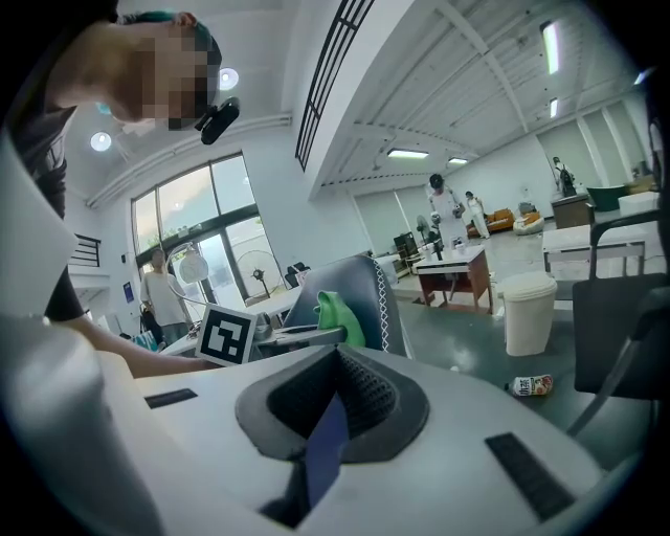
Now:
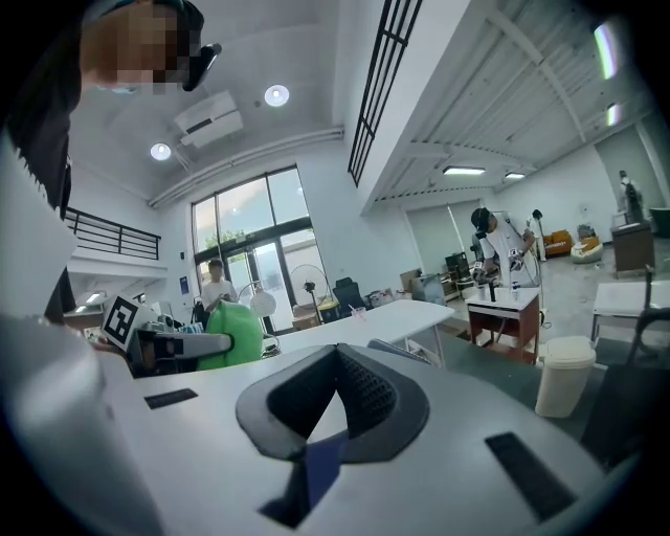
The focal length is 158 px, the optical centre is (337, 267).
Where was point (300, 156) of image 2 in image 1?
[246, 142]
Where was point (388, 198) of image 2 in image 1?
[336, 183]
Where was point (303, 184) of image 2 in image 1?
[249, 172]
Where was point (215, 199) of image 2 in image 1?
[155, 192]
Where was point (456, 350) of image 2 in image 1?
[413, 312]
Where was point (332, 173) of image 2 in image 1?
[279, 159]
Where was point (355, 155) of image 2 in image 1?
[302, 139]
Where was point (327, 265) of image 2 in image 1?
[277, 252]
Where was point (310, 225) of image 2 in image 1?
[257, 213]
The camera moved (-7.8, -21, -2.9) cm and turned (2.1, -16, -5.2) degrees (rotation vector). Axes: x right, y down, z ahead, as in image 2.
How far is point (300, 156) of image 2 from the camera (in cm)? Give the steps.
Match in image 1: (246, 142)
Lens distortion: too large to triangulate
Depth by eye ≈ 378.5 cm
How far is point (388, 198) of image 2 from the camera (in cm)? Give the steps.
Match in image 1: (336, 183)
Lens distortion: small
Without the rotation = (336, 183) rotated by (-2.1, 16, 5.2) degrees = (388, 189)
Disparity in y = 189 - 198 = -9 px, too small to triangulate
Depth by eye ≈ 369.6 cm
